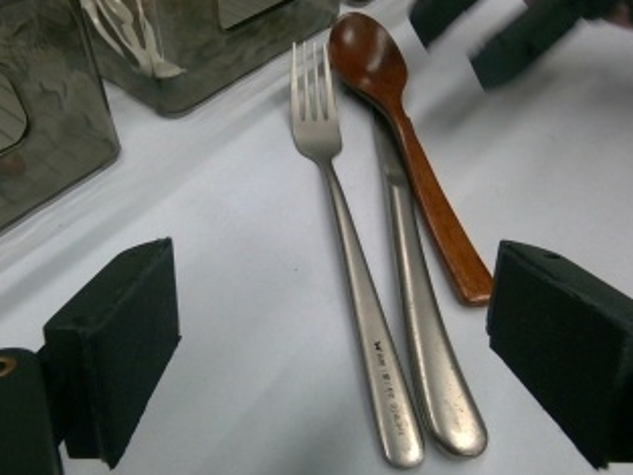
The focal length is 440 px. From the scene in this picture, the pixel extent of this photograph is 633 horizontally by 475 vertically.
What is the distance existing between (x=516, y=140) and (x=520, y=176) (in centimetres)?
2.9

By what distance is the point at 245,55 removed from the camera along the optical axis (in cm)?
23.1

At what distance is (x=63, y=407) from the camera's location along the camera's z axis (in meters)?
0.063

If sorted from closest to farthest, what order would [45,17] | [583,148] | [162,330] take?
[162,330]
[45,17]
[583,148]

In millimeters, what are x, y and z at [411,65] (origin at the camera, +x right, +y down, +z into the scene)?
(57, -105, 270)

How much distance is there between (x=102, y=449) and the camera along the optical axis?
6.6 cm

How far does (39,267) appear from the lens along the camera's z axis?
0.514ft

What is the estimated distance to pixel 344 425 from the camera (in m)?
0.136

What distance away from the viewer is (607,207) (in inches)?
8.34

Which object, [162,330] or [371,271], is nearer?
[162,330]

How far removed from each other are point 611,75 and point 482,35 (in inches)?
3.35

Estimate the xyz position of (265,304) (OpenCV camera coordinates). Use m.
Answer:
(-0.019, 0.024, 0.159)

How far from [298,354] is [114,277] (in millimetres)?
84

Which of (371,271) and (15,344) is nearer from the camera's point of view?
(15,344)

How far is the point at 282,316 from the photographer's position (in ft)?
0.514

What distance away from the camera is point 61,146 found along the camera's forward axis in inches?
6.48

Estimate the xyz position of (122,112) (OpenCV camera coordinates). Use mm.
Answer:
(-97, -63, 214)

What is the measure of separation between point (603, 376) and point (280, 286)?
0.112 metres

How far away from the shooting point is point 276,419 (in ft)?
0.442

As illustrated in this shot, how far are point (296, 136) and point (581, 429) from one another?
17.0cm

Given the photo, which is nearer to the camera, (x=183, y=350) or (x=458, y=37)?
(x=183, y=350)

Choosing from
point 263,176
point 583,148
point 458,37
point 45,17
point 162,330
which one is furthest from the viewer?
point 458,37

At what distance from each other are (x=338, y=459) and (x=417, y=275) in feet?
0.236
